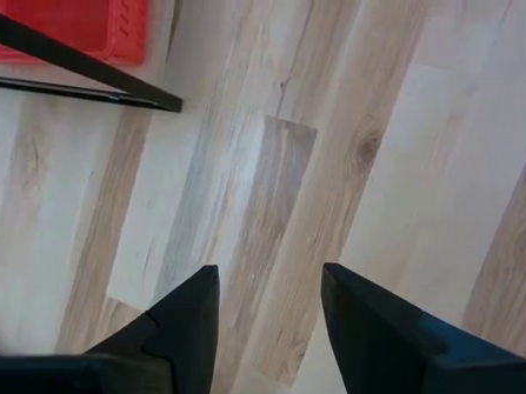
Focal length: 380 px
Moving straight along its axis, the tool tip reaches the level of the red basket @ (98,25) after 22.8 cm.
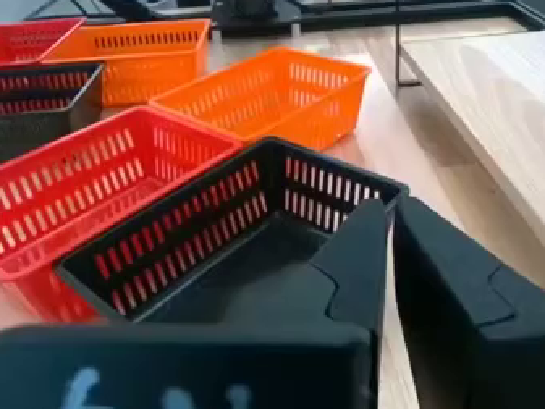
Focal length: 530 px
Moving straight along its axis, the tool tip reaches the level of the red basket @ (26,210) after 21.3 cm.
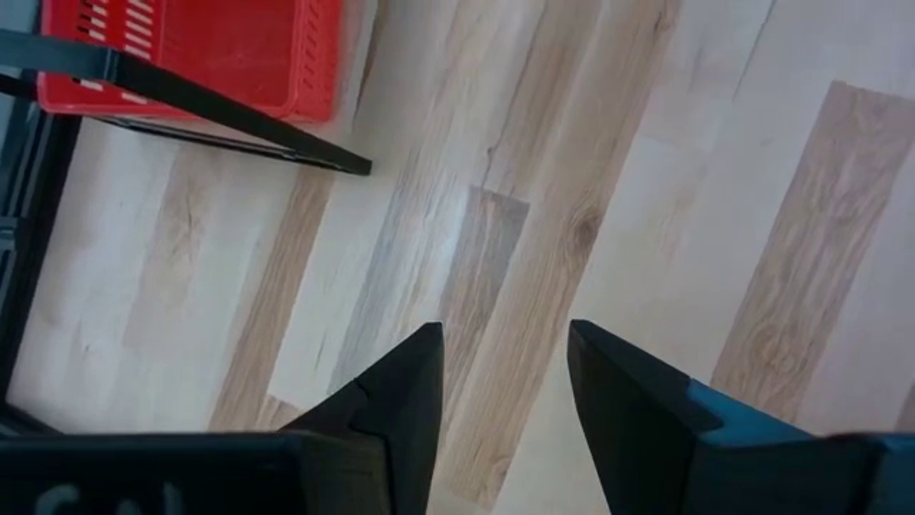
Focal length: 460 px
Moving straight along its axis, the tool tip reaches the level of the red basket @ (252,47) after 24.7 cm.
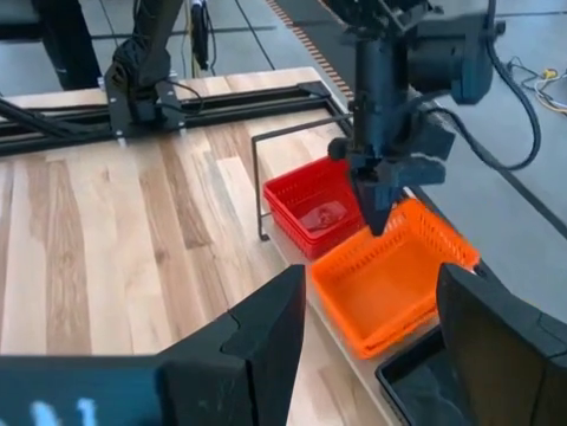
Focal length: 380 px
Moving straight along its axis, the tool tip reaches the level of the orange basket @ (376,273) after 33.4 cm.
